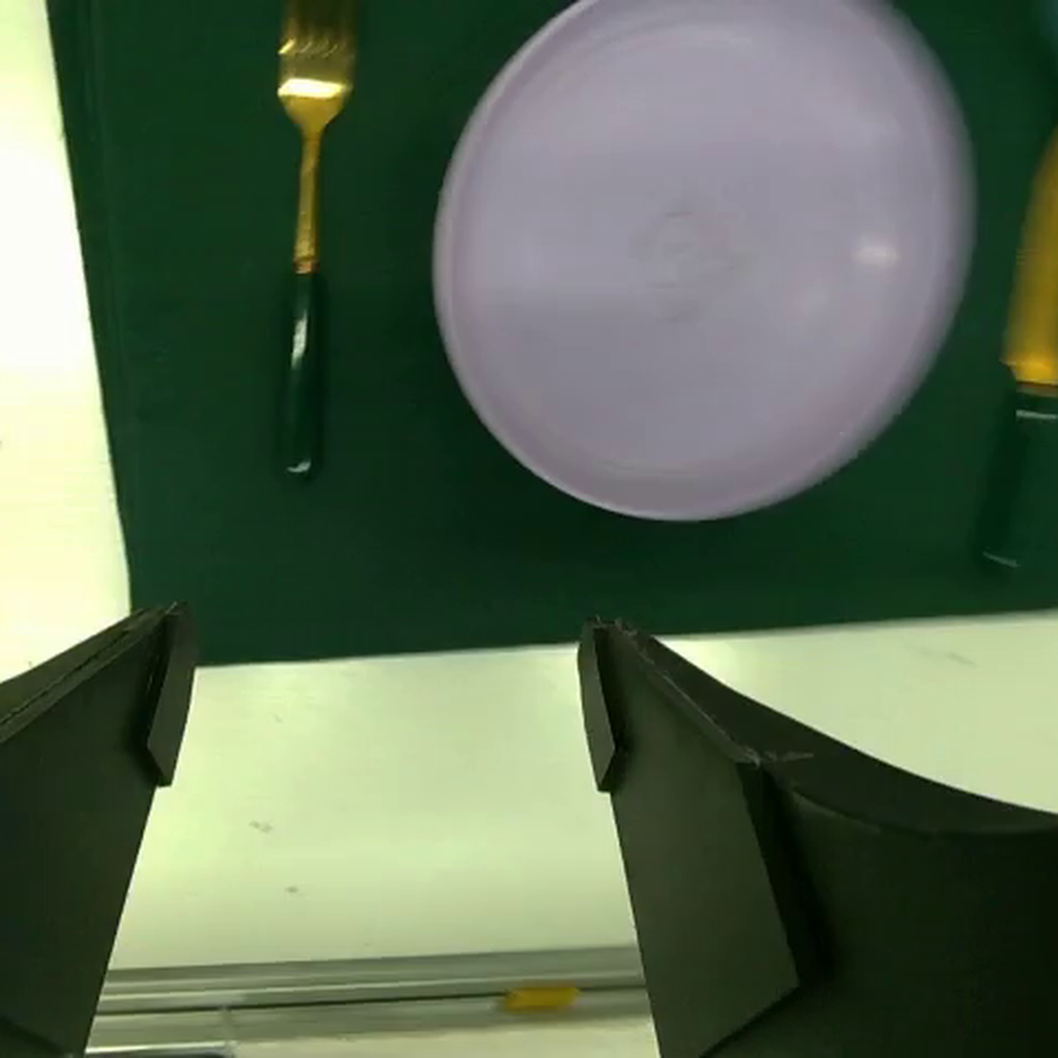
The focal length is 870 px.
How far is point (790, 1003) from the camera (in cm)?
7.2
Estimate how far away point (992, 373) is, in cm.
36.2
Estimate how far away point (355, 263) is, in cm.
32.4
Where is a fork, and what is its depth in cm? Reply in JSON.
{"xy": [316, 45], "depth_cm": 29.9}
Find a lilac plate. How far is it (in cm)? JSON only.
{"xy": [704, 225], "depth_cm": 33.0}
